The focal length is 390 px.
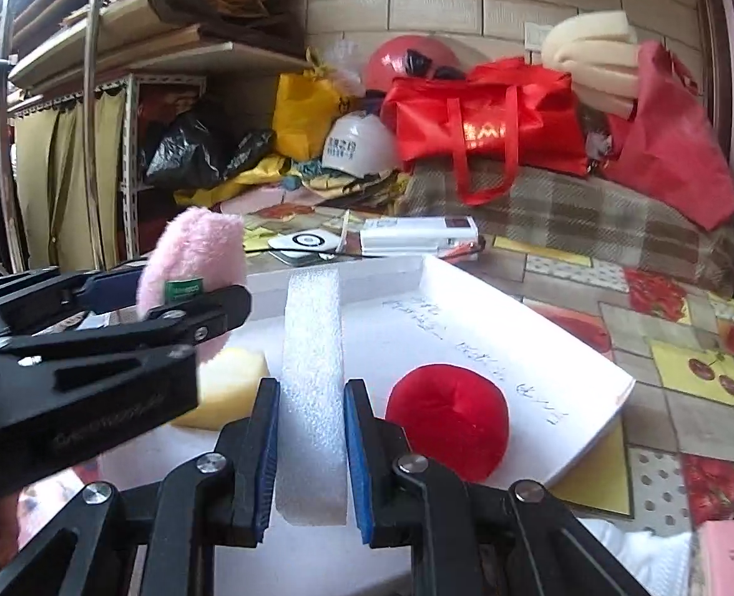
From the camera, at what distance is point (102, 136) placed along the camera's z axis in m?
0.84

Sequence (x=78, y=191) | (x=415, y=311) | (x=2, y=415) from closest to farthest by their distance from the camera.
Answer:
(x=2, y=415) → (x=415, y=311) → (x=78, y=191)

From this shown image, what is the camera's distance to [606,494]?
179 mm

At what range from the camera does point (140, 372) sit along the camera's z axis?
0.08 m

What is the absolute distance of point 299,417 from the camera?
0.11 m

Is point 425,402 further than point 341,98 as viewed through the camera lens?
No

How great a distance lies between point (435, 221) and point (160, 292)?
40.4 centimetres

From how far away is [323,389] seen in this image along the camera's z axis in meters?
0.12

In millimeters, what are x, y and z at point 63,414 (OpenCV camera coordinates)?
(-66, 27, 63)

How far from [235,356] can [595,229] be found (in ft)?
2.19

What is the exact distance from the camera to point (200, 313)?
133 millimetres

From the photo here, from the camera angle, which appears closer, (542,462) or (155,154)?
(542,462)

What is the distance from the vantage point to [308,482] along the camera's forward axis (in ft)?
0.33

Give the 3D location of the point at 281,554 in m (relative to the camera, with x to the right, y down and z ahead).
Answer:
(-0.033, 0.114, 0.140)

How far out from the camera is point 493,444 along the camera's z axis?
0.17m

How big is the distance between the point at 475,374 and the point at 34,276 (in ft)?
0.75

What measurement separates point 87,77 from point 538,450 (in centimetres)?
99.9

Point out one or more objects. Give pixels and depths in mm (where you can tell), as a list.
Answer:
- white foam block (312,399): 114 mm
- fruit-pattern tablecloth (702,360)
- toy (194,255): 145 mm
